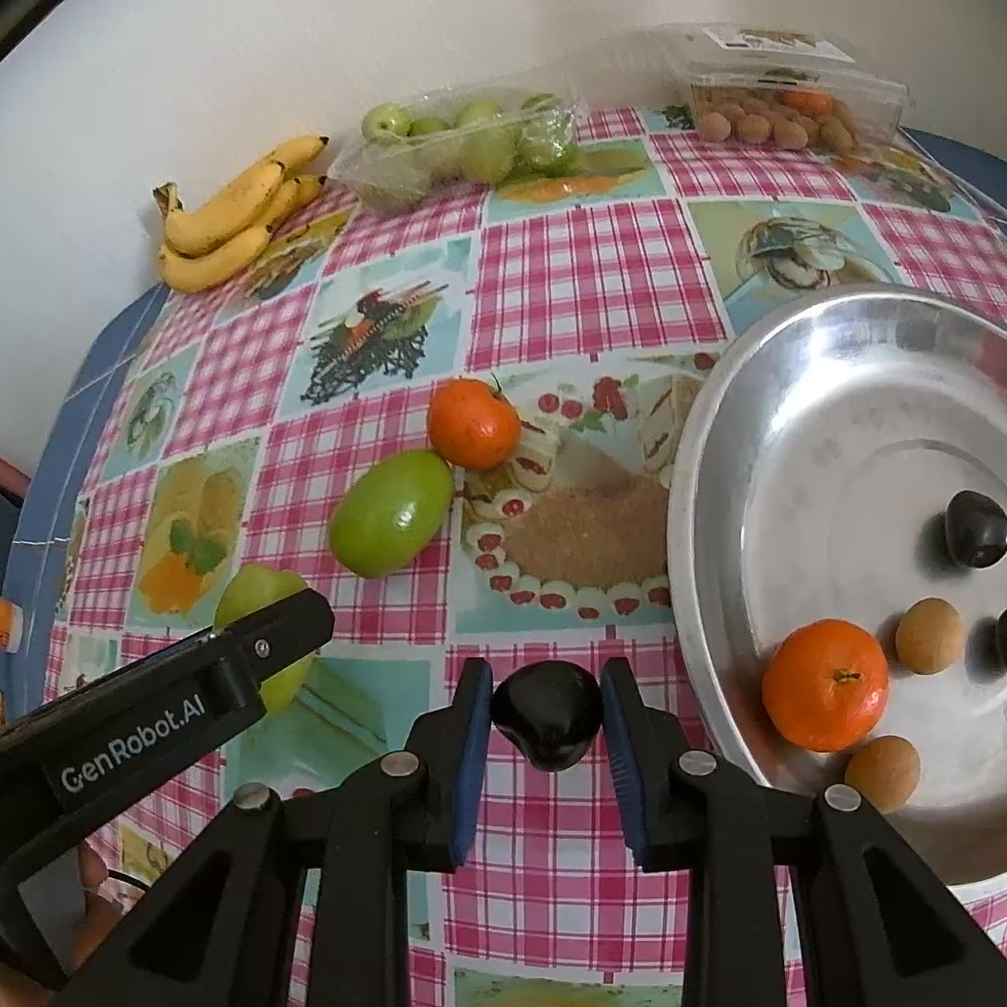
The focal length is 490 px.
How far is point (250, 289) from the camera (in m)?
0.312
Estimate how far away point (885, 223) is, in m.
0.191
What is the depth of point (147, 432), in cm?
29.2
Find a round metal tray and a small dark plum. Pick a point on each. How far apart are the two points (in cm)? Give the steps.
Round metal tray: at (832, 436), depth ≈ 16.4 cm
Small dark plum: at (544, 705), depth ≈ 10.8 cm
Offset in the image plane ≈ 13.9 cm
Depth offset = 16.4 - 10.8 = 5.6 cm
Straight-line distance = √(offset in the image plane² + depth offset²) = √(13.9² + 5.6²) = 15.0 cm
